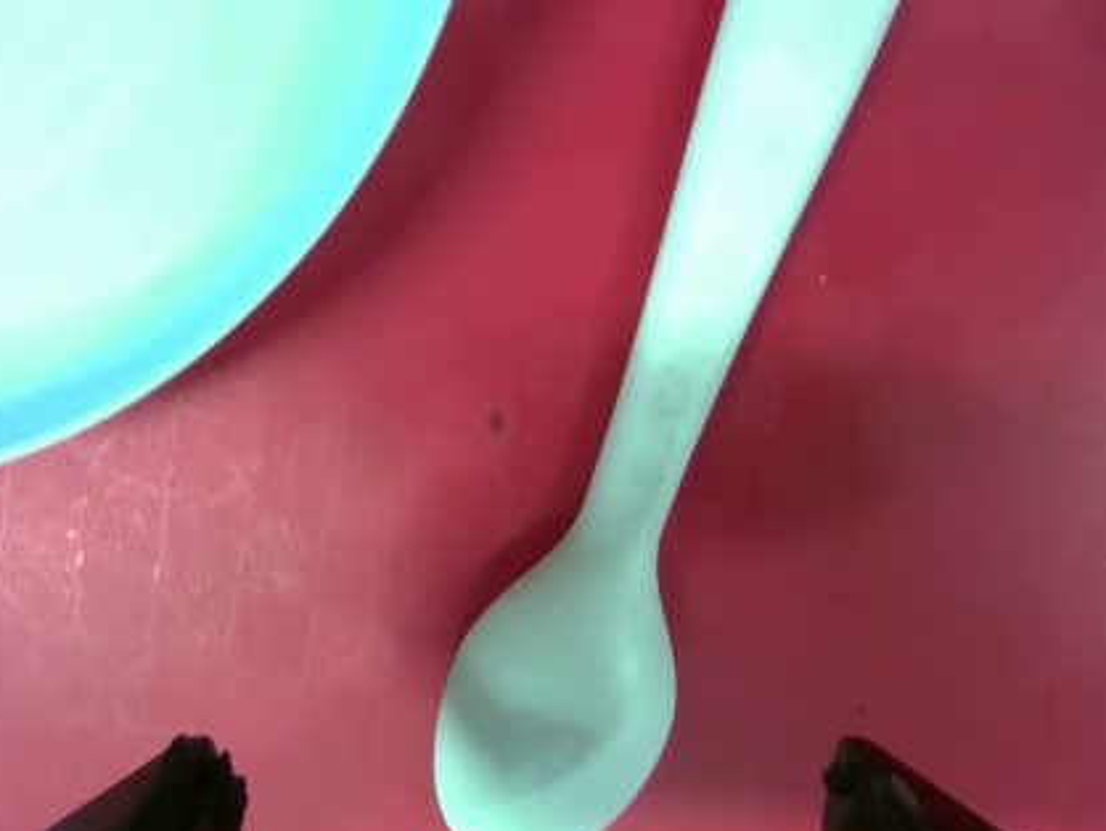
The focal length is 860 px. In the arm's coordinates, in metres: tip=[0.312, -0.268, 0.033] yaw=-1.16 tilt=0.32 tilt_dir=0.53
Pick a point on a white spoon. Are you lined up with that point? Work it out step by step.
White spoon: pixel (559, 692)
Spot straight below the gripper: (534, 681)
Error right in the picture ≈ 0.004 m
Error up in the picture ≈ -0.001 m
Picture right, in the arm's axes = (cos(yaw), sin(yaw)) = (cos(-1.16), sin(-1.16)) = (0.399, -0.917)
Picture up, in the arm's axes = (-sin(yaw), cos(yaw)) = (0.917, 0.399)
Move = error right × picture right + error up × picture up = 0.004 × (0.399, -0.917) + (-0.001) × (0.917, 0.399) = (0.001, -0.004) m
Goal = tip + move = (0.312, -0.268) + (0.001, -0.004) = (0.313, -0.272) m
Distance to move = √(0.001² + (-0.004)²) = 0.004 m
Lined up (within 0.02 m)? 0.004 < 0.02, so yes
